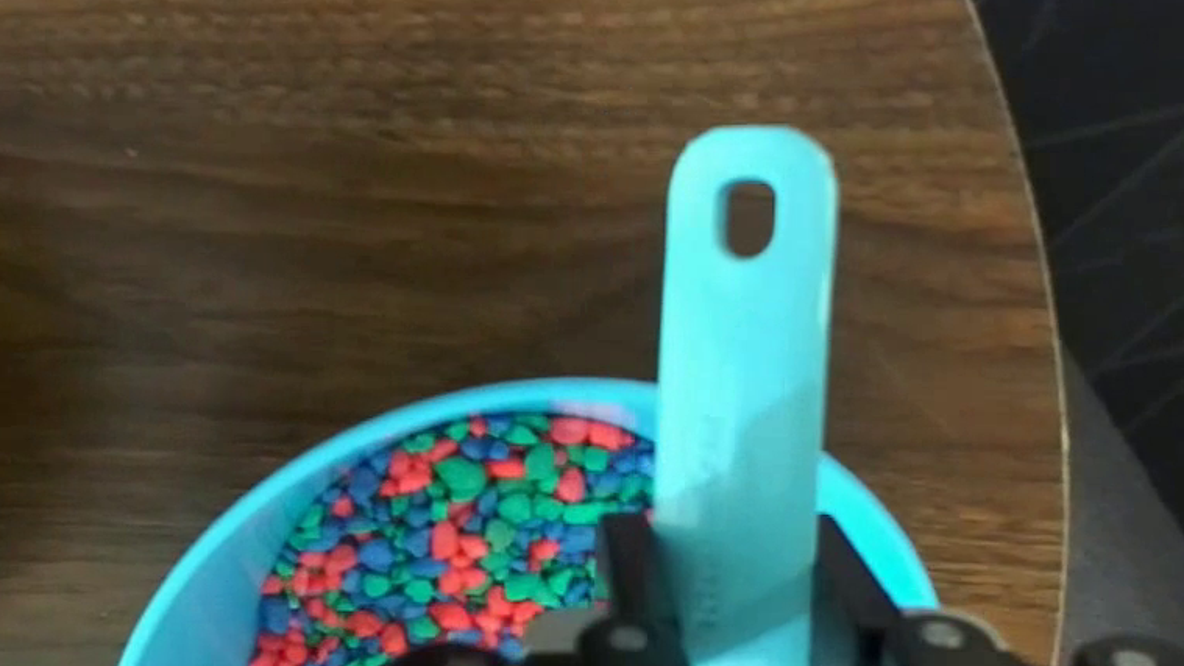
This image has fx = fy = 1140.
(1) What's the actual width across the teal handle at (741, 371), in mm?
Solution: 22 mm
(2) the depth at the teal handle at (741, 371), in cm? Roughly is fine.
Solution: 15 cm
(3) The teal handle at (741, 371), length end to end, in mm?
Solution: 69 mm
